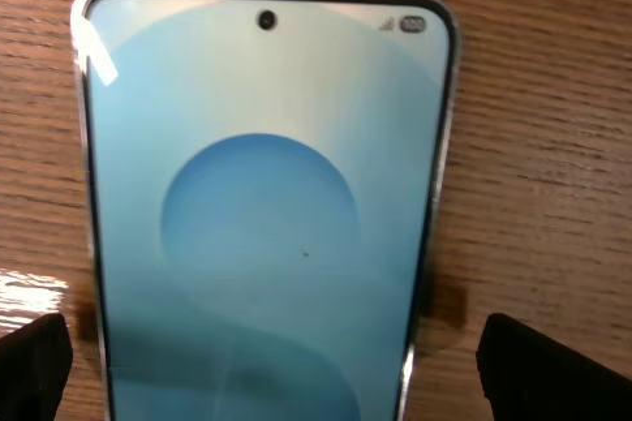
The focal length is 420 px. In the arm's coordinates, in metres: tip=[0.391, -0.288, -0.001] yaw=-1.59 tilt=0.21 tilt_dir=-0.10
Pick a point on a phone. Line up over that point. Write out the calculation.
Phone: at (266, 213)
Where the gripper would land: (274, 335)
Offset right in the picture ≈ -0.003 m
Offset up in the picture ≈ 0.029 m
Picture right, in the arm's axes = (cos(yaw), sin(yaw)) = (cos(-1.59), sin(-1.59)) = (-0.019, -1.000)
Picture up, in the arm's axes = (-sin(yaw), cos(yaw)) = (1.000, -0.019)
Move = offset right × picture right + offset up × picture up = -0.003 × (-0.019, -1.000) + 0.029 × (1.000, -0.019) = (0.029, 0.002) m
Target = tip + move = (0.391, -0.288) + (0.029, 0.002) = (0.420, -0.286) m
Distance to move = √(0.029² + 0.002²) = 0.029 m
Already lined up (within 0.02 m)? 0.029 ≥ 0.02, so no
